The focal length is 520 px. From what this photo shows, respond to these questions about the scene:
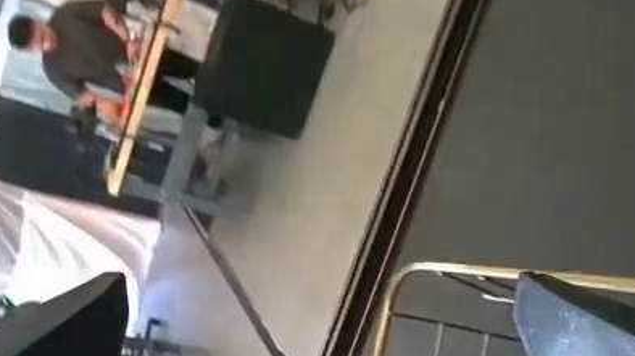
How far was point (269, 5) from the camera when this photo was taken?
2.61m

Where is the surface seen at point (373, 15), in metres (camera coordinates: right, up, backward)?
(0.261, 0.782, -2.582)

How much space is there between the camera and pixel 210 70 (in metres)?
2.57

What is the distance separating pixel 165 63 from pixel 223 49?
616 millimetres

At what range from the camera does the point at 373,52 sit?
2.48m

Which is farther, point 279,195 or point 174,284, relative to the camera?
point 174,284

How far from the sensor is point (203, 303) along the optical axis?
11.428 ft

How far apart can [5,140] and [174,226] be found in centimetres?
160.2

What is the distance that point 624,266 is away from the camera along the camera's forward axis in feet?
0.96

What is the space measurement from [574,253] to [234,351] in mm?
2781

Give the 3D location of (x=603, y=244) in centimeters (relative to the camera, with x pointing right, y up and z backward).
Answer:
(16.3, -3.8, -30.9)

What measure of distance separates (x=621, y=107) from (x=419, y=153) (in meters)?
0.17

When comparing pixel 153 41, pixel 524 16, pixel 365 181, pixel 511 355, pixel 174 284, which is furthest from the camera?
pixel 174 284

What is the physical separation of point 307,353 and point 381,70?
1.29 meters

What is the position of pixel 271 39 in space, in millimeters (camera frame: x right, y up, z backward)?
(-238, 697, -2659)

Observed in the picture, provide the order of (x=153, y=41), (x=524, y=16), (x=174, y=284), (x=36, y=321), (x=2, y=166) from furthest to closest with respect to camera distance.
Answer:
(x=174, y=284), (x=2, y=166), (x=153, y=41), (x=524, y=16), (x=36, y=321)

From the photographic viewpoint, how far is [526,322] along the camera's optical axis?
0.10m

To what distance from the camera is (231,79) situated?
2620mm

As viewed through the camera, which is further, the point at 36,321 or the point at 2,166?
the point at 2,166

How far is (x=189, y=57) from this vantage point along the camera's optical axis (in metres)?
3.05

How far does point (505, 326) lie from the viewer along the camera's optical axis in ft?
1.14

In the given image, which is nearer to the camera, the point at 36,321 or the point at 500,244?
the point at 36,321

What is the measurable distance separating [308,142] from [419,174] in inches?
92.72
